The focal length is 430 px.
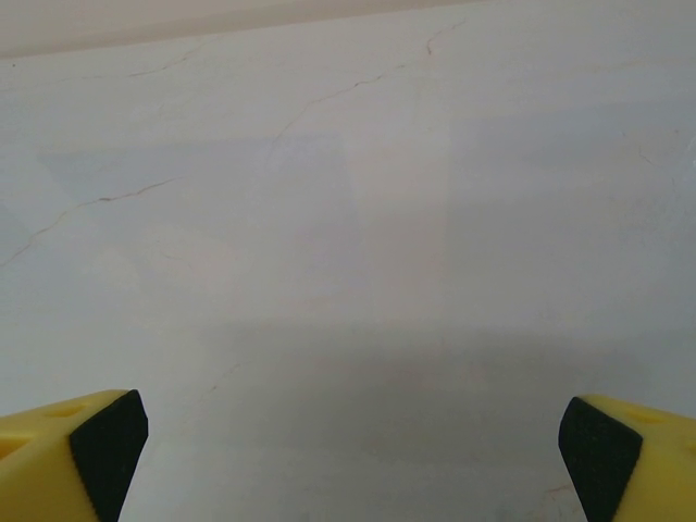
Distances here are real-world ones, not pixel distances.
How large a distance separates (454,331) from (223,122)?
225 millimetres

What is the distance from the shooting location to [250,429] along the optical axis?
16.3cm

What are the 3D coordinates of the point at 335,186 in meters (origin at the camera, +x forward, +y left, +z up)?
(0.244, 0.006, 0.042)

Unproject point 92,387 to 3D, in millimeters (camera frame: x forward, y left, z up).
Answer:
(185, 111, -55)

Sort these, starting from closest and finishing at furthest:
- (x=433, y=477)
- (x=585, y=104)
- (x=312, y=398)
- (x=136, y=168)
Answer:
(x=433, y=477) < (x=312, y=398) < (x=585, y=104) < (x=136, y=168)

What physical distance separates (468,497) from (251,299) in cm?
12.1

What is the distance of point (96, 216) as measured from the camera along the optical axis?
260mm

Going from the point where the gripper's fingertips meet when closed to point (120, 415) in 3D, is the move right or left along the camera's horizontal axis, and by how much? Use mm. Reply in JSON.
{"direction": "left", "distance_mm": 48}

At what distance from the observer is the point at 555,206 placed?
0.209 meters

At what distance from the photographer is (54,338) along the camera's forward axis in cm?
20.6

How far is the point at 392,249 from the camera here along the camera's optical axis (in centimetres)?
20.8

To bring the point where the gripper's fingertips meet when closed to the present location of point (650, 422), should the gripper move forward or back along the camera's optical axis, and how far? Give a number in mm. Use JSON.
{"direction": "back", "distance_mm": 19}

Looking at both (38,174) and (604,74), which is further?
(38,174)

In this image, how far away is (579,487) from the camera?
0.087 metres

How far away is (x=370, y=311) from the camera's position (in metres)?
0.188

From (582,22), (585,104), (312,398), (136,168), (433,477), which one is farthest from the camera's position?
(582,22)

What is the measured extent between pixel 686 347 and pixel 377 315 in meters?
0.116

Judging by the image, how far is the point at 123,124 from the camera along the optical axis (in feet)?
1.072

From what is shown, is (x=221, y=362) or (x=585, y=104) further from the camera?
(x=585, y=104)

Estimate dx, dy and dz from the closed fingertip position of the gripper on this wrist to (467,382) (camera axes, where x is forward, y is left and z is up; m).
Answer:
(0.068, -0.045, -0.012)

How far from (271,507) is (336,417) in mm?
37

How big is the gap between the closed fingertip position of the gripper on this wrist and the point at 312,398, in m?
0.077

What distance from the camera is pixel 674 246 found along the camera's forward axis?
0.605 feet

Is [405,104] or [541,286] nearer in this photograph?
[541,286]

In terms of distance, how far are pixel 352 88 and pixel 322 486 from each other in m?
0.259

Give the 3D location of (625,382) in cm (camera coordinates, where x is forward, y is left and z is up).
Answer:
(15.2, -10.1, -4.4)
